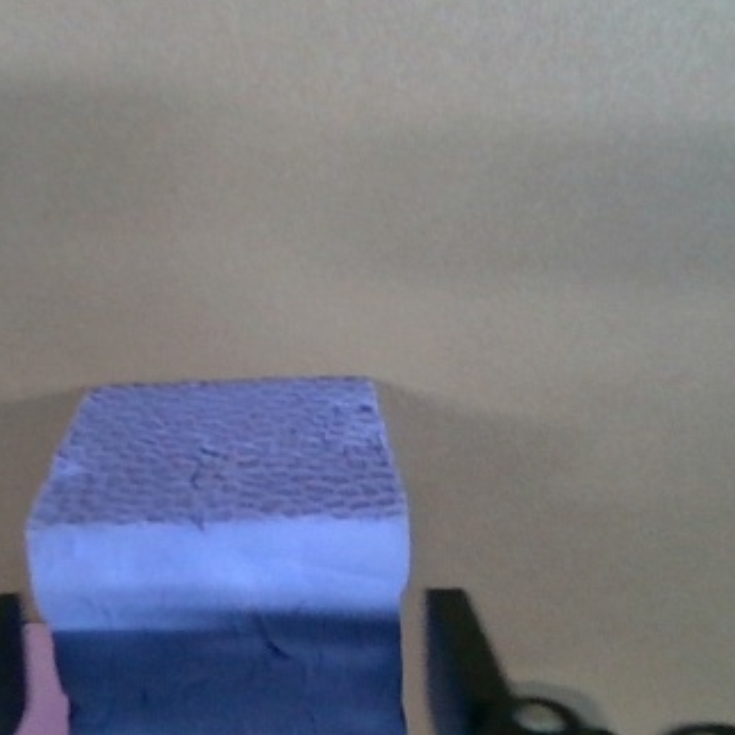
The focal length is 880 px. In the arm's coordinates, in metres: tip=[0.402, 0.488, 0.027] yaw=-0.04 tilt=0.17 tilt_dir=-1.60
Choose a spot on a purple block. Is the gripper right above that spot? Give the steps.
Purple block: pixel (219, 626)
Going straight down, the gripper lands at: (227, 617)
Gap right in the image ≈ 0.000 m
Gap up in the image ≈ 0.018 m
Image right, in the arm's axes = (cos(yaw), sin(yaw)) = (cos(-0.04), sin(-0.04)) = (0.999, -0.040)
Image up, in the arm's axes = (-sin(yaw), cos(yaw)) = (0.040, 0.999)
Move = gap right × image right + gap up × image up = 0.000 × (0.999, -0.040) + 0.018 × (0.040, 0.999) = (0.001, 0.018) m
Goal = tip + move = (0.402, 0.488) + (0.001, 0.018) = (0.403, 0.506) m
Length of the move = √(0.001² + 0.018²) = 0.018 m
Lined up (within 0.02 m)? 0.018 < 0.02, so yes
